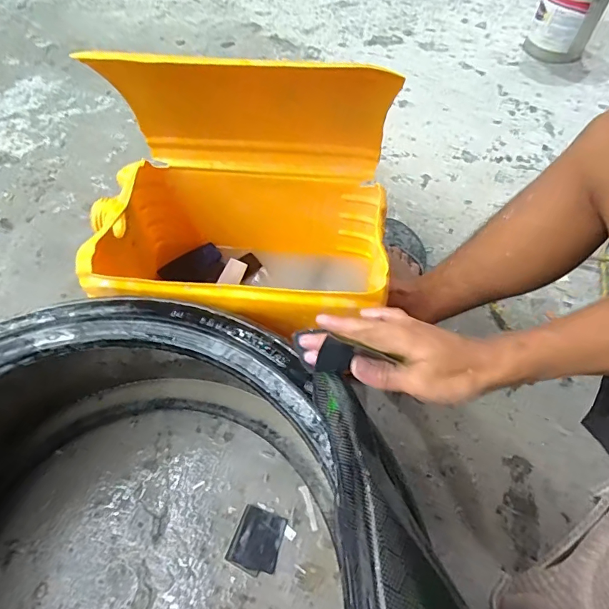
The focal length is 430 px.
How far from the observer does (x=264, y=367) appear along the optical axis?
45.4 cm

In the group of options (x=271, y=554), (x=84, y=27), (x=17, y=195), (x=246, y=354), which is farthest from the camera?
(x=84, y=27)

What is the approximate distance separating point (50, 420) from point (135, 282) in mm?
274

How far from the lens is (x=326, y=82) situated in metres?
0.462

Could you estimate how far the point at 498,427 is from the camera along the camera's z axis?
67.4 centimetres

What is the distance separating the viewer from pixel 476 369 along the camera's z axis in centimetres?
35.1

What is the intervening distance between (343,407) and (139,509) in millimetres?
402

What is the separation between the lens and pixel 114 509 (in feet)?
1.976

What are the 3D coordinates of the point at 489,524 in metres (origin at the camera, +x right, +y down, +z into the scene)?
(0.254, 0.302, 0.596)

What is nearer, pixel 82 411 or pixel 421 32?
pixel 82 411

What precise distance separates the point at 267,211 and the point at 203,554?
517 mm

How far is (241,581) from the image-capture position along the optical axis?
1.842ft

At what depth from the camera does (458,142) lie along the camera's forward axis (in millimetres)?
1041

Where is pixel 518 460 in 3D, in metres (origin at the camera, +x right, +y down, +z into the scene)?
(0.316, 0.230, 0.639)

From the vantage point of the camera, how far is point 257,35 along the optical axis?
1.316 meters

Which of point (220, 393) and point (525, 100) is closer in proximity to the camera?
point (220, 393)

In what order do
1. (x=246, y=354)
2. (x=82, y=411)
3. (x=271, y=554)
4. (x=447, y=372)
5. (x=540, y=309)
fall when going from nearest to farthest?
(x=447, y=372), (x=246, y=354), (x=271, y=554), (x=82, y=411), (x=540, y=309)

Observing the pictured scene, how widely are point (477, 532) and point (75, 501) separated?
557 mm

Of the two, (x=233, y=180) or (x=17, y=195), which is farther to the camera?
(x=17, y=195)

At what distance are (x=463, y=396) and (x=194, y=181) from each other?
520 millimetres

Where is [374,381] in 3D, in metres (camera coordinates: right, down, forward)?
(0.060, 0.066, 0.368)

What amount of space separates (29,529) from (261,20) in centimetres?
143.8

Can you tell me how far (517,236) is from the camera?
499 millimetres
